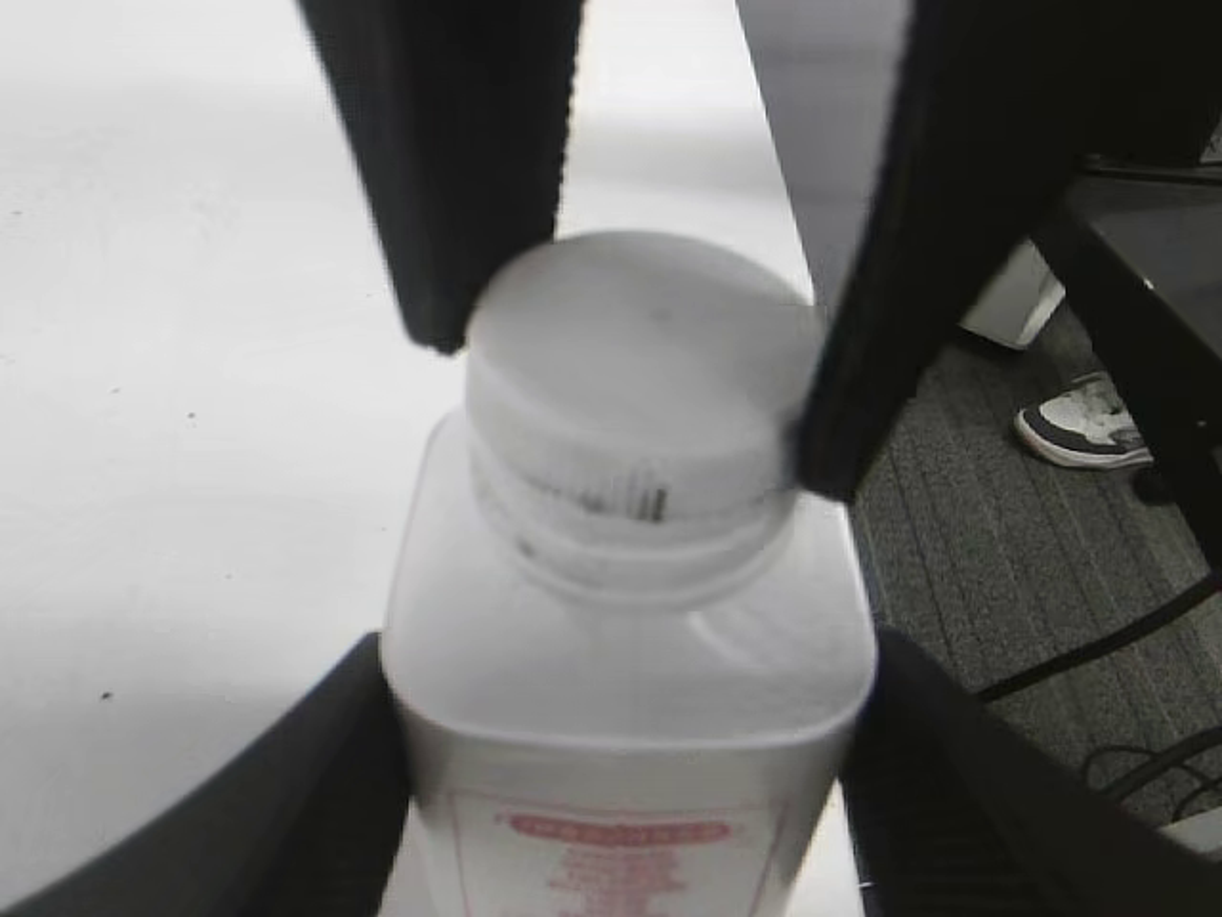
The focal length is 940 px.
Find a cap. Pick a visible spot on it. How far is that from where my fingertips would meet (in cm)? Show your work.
Where the fingertips would meet: pixel (632, 705), depth ≈ 12.0 cm
Cap: pixel (642, 363), depth ≈ 9.5 cm
Forward = object depth - fingertip depth = 9.5 - 12.0 = -2.5 cm
Right of the fingertips ≈ 0.0 cm
Down from the fingertips ≈ -4.2 cm
Distance = √(forward² + right² + down²) = √((-2.5)² + 0.0² + (-4.2)²) = 4.9 cm
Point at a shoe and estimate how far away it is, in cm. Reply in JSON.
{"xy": [1087, 425], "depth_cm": 121.5}
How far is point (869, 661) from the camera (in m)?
0.104
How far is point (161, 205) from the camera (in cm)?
31.9
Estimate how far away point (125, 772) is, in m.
0.182
